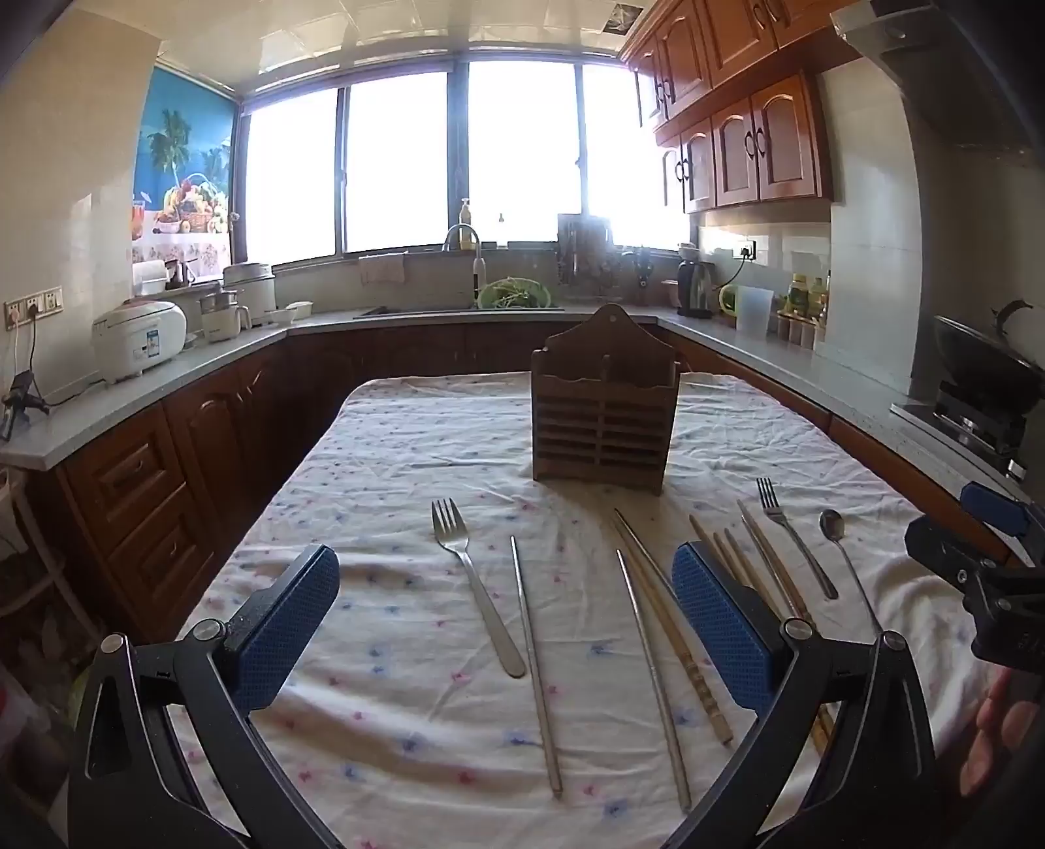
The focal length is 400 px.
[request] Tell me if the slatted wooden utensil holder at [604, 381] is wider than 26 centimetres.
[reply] No.
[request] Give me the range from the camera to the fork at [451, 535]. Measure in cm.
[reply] About 34.5 centimetres.
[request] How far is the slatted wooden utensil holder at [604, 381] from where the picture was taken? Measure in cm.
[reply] About 37.5 centimetres.
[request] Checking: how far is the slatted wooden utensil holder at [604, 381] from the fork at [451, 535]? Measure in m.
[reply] About 0.200 metres.
